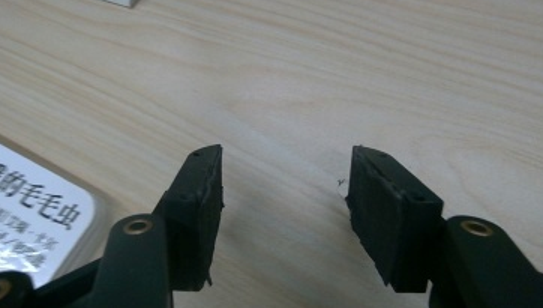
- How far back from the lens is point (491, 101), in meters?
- About 0.13 meters.
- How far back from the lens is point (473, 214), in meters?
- About 0.11 meters.
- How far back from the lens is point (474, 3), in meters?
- About 0.16 meters.
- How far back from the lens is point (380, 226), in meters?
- About 0.08 meters.
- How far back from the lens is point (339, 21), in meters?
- About 0.16 meters.
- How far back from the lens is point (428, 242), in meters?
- About 0.07 meters.
